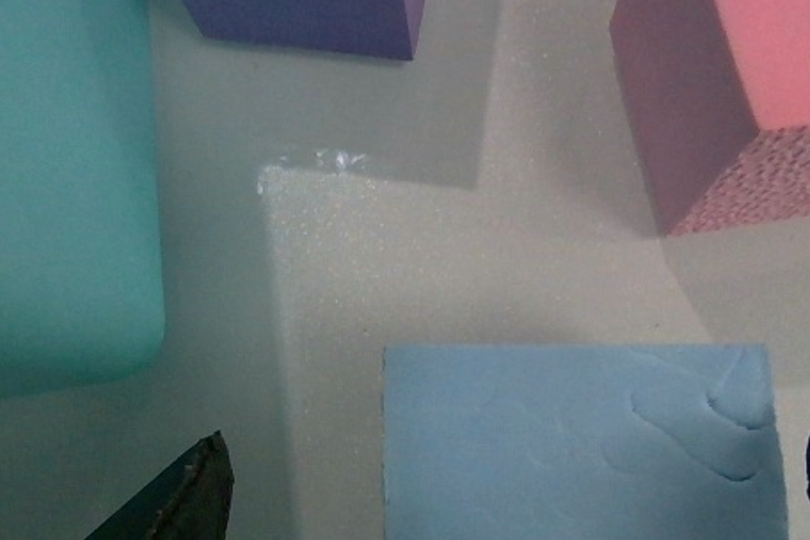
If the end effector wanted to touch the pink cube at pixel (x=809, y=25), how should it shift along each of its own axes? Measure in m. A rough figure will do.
right by 0.06, up by 0.05, forward by 0.05
